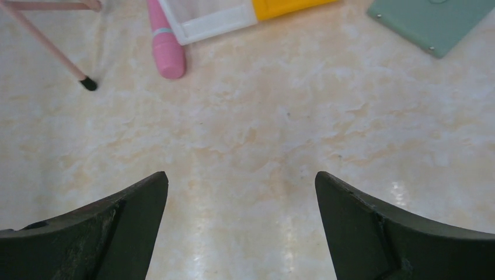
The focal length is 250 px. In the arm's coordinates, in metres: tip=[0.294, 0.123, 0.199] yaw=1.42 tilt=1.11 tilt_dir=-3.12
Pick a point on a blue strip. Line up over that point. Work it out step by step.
Blue strip: pixel (162, 30)
Where the gripper would land: (290, 187)
Error right in the picture ≈ -0.175 m
Error up in the picture ≈ 0.230 m
Picture right, in the arm's axes = (cos(yaw), sin(yaw)) = (cos(1.42), sin(1.42)) = (0.150, 0.989)
Picture up, in the arm's axes = (-sin(yaw), cos(yaw)) = (-0.989, 0.150)
Move = error right × picture right + error up × picture up = -0.175 × (0.150, 0.989) + 0.230 × (-0.989, 0.150) = (-0.254, -0.139) m
New position = tip + move = (0.294, 0.123) + (-0.254, -0.139) = (0.040, -0.016) m
Distance to move = √((-0.254)² + (-0.139)²) = 0.290 m
Already lined up (within 0.02 m)? 0.290 ≥ 0.02, so no
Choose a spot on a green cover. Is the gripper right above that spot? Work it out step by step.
Green cover: pixel (434, 23)
Where the gripper would land: (290, 187)
Error right in the picture ≈ 0.173 m
Error up in the picture ≈ 0.179 m
Picture right, in the arm's axes = (cos(yaw), sin(yaw)) = (cos(1.42), sin(1.42)) = (0.150, 0.989)
Picture up, in the arm's axes = (-sin(yaw), cos(yaw)) = (-0.989, 0.150)
Move = error right × picture right + error up × picture up = 0.173 × (0.150, 0.989) + 0.179 × (-0.989, 0.150) = (-0.151, 0.198) m
New position = tip + move = (0.294, 0.123) + (-0.151, 0.198) = (0.143, 0.321) m
Distance to move = √((-0.151)² + 0.198²) = 0.249 m
Lined up (within 0.02 m)? 0.249 ≥ 0.02, so no
